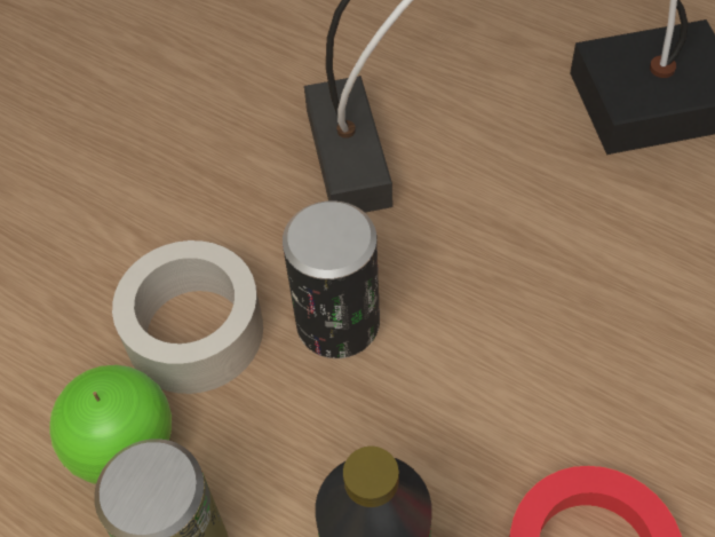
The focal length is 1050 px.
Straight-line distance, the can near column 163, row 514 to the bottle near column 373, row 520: 13 centimetres.
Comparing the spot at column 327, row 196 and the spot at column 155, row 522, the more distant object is the spot at column 327, row 196.
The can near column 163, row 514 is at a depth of 62 centimetres.
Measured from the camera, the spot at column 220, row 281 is 83 centimetres away.
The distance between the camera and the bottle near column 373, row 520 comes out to 58 centimetres.
